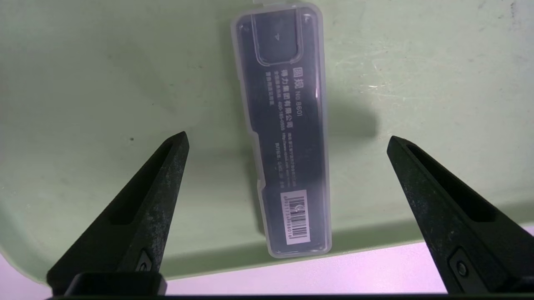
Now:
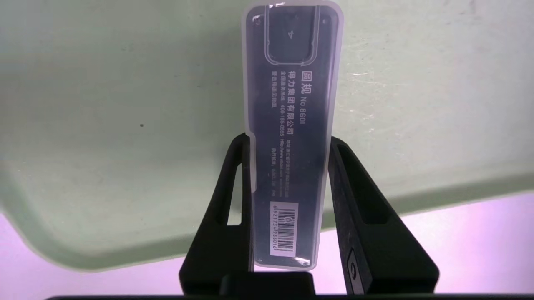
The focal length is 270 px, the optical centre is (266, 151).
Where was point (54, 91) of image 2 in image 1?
[36, 101]
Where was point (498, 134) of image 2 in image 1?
[533, 154]
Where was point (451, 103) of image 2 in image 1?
[480, 120]
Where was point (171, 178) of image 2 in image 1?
hidden
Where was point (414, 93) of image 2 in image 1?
[438, 108]
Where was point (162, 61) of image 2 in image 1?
[153, 69]
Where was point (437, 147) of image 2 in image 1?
[461, 167]
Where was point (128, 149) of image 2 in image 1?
[117, 164]
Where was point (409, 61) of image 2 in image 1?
[434, 71]
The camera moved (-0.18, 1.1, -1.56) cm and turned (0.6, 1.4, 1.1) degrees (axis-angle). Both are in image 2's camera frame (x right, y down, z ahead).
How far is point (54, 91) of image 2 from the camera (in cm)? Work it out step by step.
In image 1: (36, 101)
Lens distortion: small
Without the rotation = (36, 101) rotated by (-0.6, -1.4, -1.1) degrees = (24, 107)
Shift in x = 24 - 54 = -30 px
Pixels from centre = 24 - 266 = -242 px
Depth = (focal length * move right - pixels from centre * move ahead) / shift = (270 * (-0.18) - (-242) * (-1.56)) / (-30) = (-48.6 - 377.52) / (-30) = -426.12 / (-30) = 14.2 cm
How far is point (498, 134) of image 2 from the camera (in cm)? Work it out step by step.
In image 1: (533, 154)
Lens distortion: small
Without the rotation = (533, 154) rotated by (-0.6, -1.4, -1.1) degrees = (520, 152)
Shift in x = 520 - 498 = 22 px
Pixels from centre = 520 - 266 = 254 px
Depth = (focal length * move right - pixels from centre * move ahead) / shift = (270 * (-0.18) - 254 * (-1.56)) / 22 = (-48.6 - (-396.24)) / 22 = 347.64 / 22 = 15.8 cm
